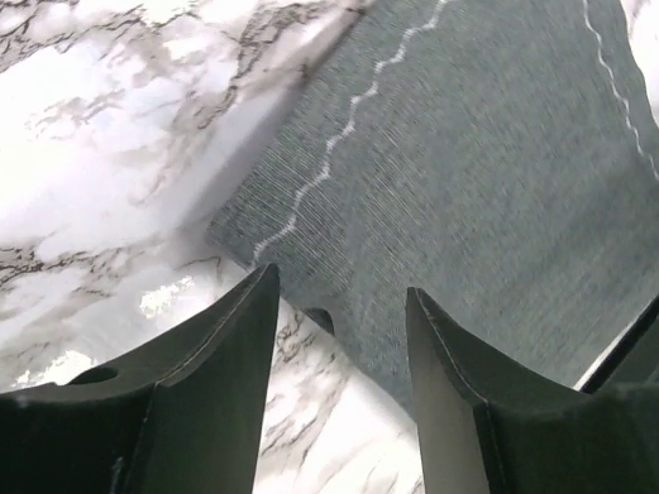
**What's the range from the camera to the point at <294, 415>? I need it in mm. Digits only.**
236

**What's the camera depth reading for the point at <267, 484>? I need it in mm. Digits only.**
239

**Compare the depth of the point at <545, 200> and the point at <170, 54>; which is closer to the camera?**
point at <170, 54>

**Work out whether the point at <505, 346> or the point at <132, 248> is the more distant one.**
point at <505, 346>

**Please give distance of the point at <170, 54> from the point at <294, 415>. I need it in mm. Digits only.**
164

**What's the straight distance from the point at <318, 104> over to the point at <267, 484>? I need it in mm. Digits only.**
177

